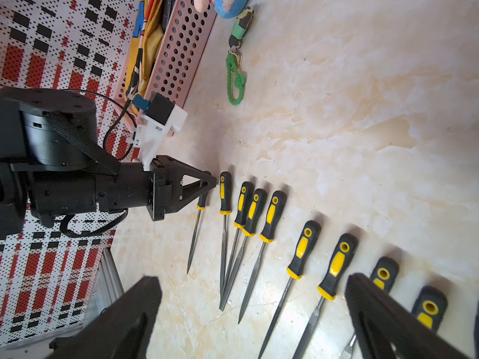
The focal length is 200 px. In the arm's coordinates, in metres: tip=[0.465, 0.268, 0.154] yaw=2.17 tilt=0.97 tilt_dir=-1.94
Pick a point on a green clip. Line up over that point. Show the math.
Green clip: pixel (231, 57)
Spot straight below the gripper: (336, 267)
Gap right in the picture ≈ -0.138 m
Gap up in the picture ≈ 0.304 m
Picture right, in the arm's axes = (cos(yaw), sin(yaw)) = (cos(2.17), sin(2.17)) = (-0.564, 0.826)
Picture up, in the arm's axes = (-sin(yaw), cos(yaw)) = (-0.826, -0.564)
Move = gap right · picture right + gap up · picture up = -0.138 · (-0.564, 0.826) + 0.304 · (-0.826, -0.564) = (-0.173, -0.285) m
Goal = tip + move = (0.465, 0.268) + (-0.173, -0.285) = (0.292, -0.017) m
Length of the move = √((-0.173)² + (-0.285)²) = 0.333 m
Lined up before moving (within 0.02 m)? 0.333 ≥ 0.02, so no
